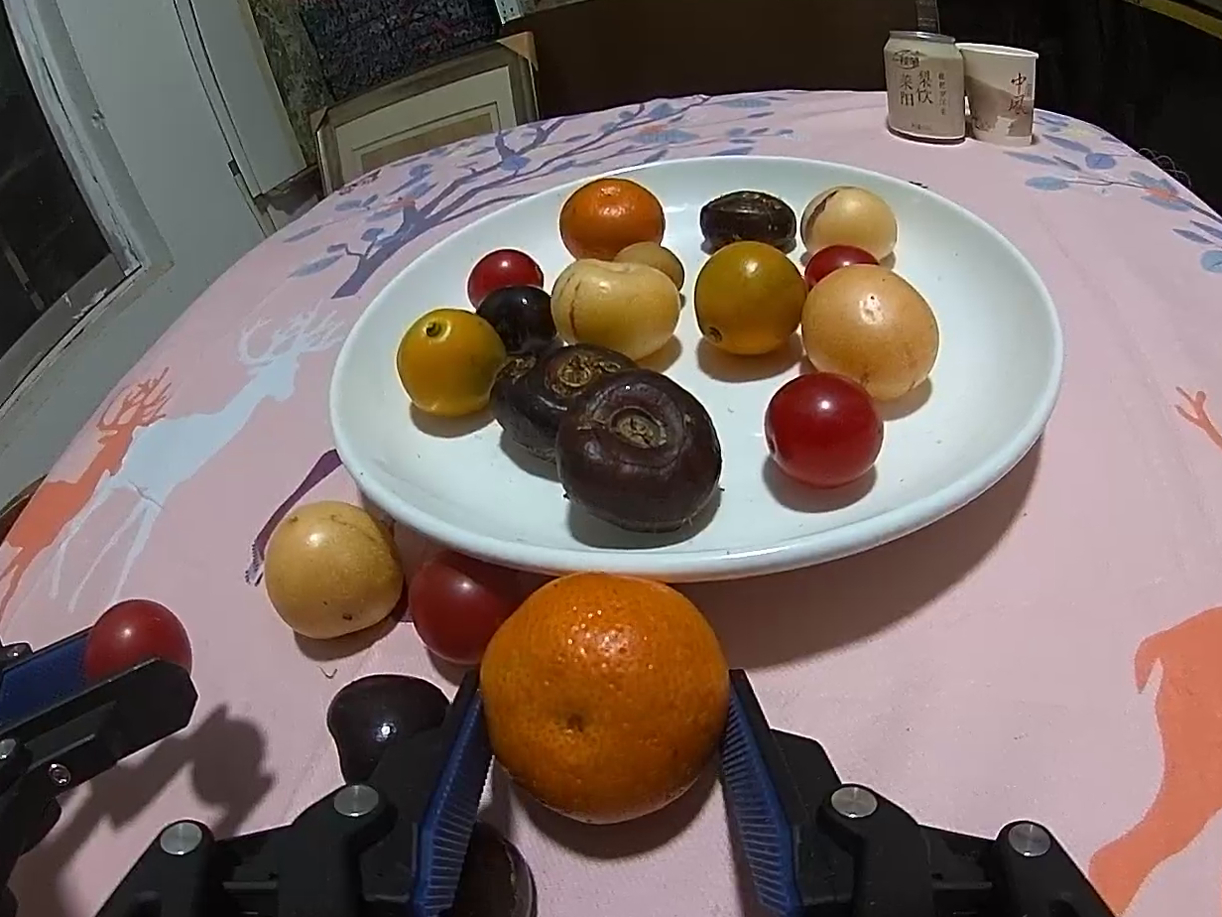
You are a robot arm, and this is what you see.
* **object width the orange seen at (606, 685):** 4.5 centimeters
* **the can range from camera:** 30.7 centimeters
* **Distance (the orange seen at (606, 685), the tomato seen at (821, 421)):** 8.4 centimeters
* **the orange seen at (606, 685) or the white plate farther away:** the white plate
